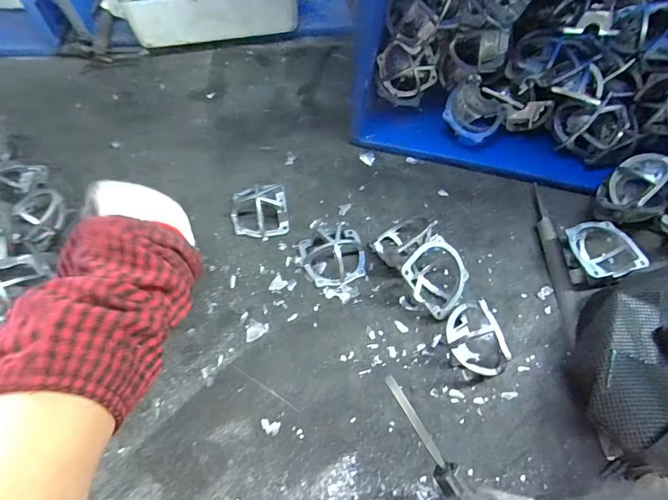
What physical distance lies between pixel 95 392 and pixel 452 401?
352 millimetres

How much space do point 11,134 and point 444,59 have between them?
656 millimetres

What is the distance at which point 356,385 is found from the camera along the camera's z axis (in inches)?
17.17

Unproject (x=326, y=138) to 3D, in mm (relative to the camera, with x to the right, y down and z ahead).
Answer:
(-12, -177, 600)

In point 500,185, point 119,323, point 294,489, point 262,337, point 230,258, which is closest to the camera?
point 119,323

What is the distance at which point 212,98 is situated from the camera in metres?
0.628

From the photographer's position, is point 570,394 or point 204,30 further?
point 204,30

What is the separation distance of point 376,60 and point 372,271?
318 mm

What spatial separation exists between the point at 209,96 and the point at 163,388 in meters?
0.460

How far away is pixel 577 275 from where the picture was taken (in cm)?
49.8

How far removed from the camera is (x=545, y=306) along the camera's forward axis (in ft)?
1.589

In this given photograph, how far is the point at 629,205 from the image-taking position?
50.7 cm

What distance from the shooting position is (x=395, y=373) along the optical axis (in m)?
0.440

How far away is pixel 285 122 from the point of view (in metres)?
0.612

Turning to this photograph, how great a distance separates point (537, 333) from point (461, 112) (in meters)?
0.344

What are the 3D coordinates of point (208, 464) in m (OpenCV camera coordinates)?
(-0.133, 0.228, 0.402)

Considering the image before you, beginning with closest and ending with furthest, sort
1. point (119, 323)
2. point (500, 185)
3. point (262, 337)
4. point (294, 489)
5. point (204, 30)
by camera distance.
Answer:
point (119, 323) < point (294, 489) < point (262, 337) < point (500, 185) < point (204, 30)

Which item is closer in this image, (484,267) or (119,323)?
(119,323)

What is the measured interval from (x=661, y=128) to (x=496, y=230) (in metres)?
0.245

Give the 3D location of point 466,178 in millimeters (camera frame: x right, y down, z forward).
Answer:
(205, -110, 584)

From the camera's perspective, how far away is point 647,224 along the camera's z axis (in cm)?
54.8

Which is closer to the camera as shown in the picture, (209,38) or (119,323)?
(119,323)

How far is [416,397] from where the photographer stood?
0.431 meters
